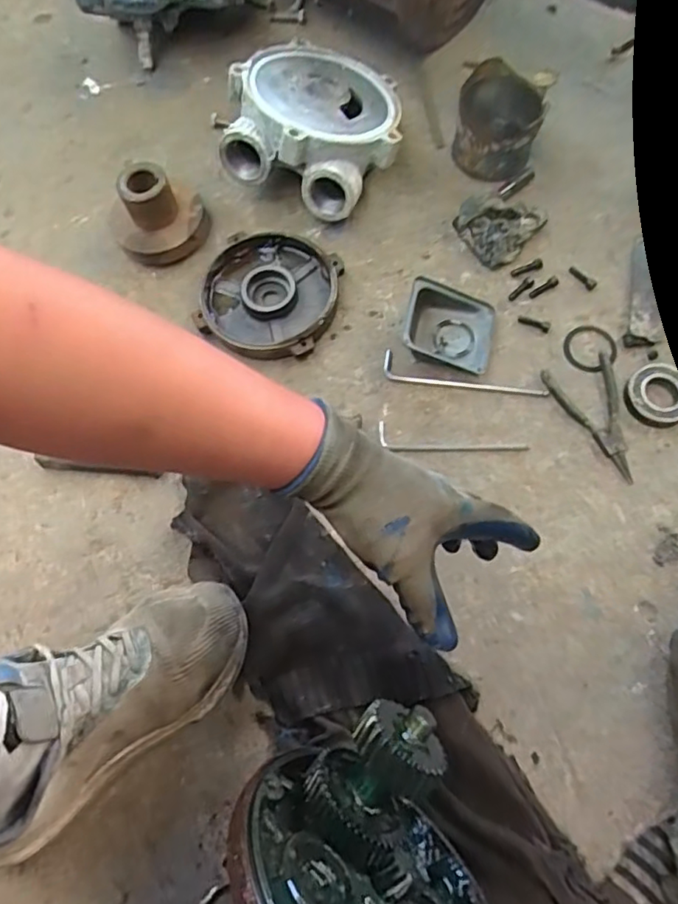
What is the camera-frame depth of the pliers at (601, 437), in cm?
64.2
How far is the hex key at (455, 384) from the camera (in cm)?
64.5
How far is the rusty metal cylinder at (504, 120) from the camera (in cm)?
75.3
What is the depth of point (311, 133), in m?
0.695
